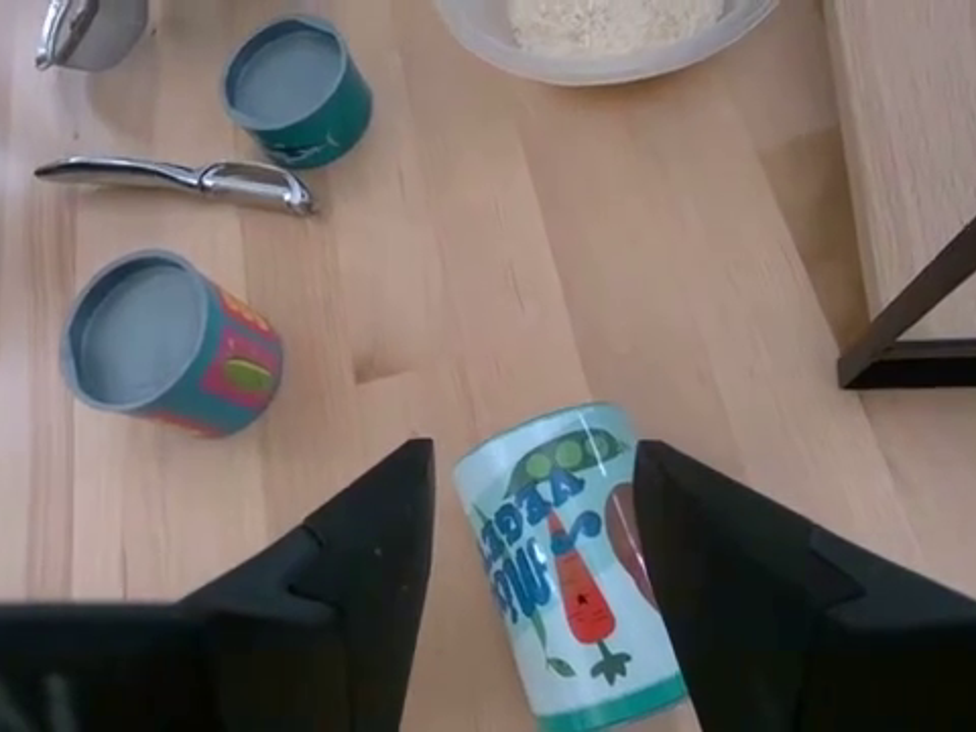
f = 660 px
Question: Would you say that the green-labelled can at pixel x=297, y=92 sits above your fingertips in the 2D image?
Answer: Yes.

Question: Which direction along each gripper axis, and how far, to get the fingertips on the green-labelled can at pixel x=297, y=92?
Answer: Shift 9 centimeters to the left, 7 centimeters up and 23 centimeters forward.

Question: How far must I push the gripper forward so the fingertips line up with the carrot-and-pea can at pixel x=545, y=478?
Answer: 7 centimeters.

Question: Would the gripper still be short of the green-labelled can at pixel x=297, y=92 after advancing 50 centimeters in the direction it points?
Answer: No.

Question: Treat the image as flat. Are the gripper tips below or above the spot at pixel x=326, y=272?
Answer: In the image, the gripper tips are below the spot at pixel x=326, y=272.

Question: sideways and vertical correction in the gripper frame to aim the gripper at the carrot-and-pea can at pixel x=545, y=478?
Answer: 1 centimeter to the right, then 4 centimeters down.

